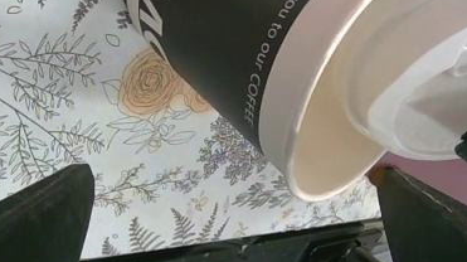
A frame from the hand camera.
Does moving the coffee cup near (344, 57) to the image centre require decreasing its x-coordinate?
yes

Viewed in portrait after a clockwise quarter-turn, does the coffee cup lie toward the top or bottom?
bottom

